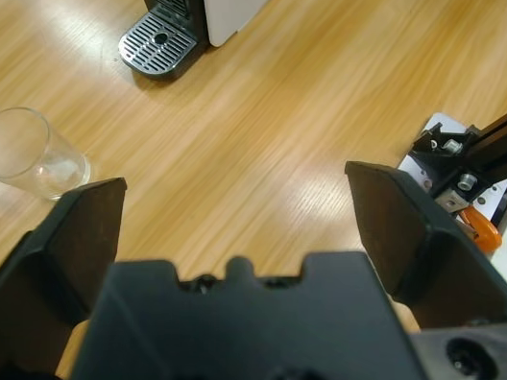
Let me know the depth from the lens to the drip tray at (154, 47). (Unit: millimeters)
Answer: 355
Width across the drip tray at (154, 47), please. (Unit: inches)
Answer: 3.4
